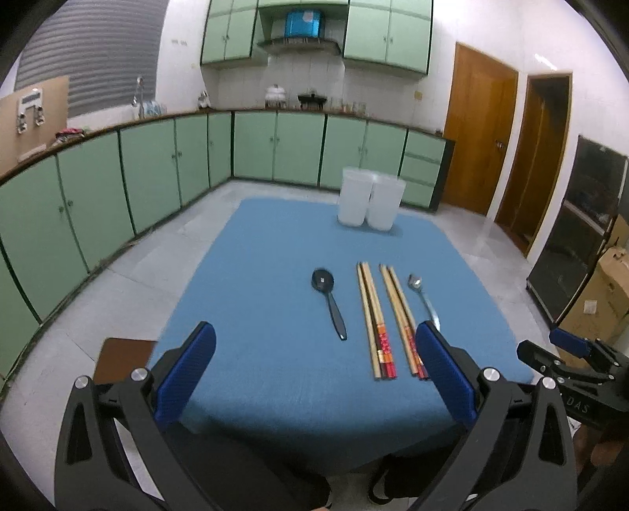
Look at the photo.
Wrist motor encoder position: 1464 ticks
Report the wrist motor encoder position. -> 1464 ticks
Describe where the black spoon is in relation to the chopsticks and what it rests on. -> The black spoon is to the left of the chopsticks, on the blue tablecloth.
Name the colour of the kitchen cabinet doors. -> Green
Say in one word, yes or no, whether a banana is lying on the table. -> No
Where along the depth axis is the brown stool at (122, 358), counting from the camera? A rough figure will do. Spell it out. -> Forty-four centimetres
What's the distance to point (207, 402) from the camera position? A rough figure will do. Spell it out. -> Twenty-two centimetres
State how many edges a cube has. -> 12 edges
